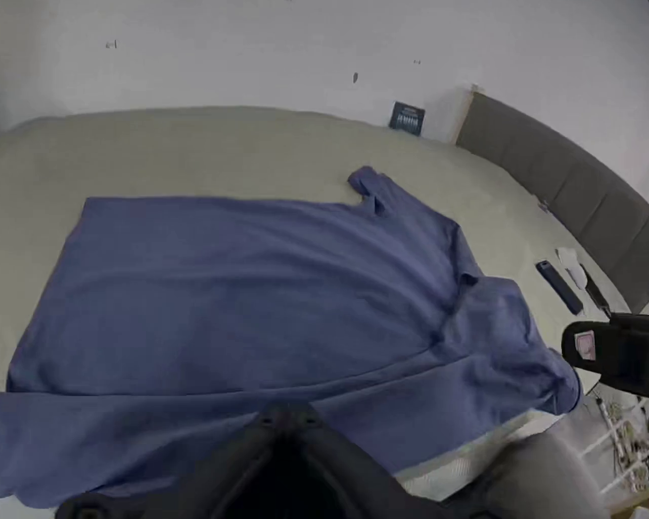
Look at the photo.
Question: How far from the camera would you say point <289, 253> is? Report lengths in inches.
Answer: 13.2 in

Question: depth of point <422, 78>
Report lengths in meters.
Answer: 1.138 m

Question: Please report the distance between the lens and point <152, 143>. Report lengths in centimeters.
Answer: 53.8 cm

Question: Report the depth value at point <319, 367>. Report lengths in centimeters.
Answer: 24.1 cm

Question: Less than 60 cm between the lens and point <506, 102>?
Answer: Nope

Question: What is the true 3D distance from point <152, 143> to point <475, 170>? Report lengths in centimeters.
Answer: 101.6 cm

